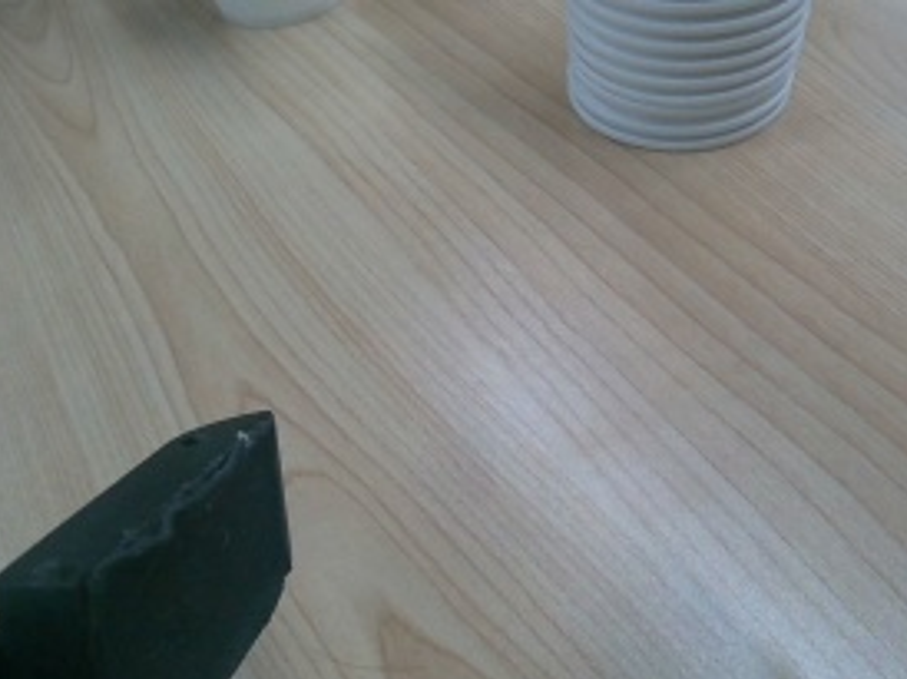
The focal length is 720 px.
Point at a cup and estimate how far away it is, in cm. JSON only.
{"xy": [683, 64], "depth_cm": 19.6}
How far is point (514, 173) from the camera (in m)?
0.220
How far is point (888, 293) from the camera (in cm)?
18.4
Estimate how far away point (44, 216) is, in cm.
22.4
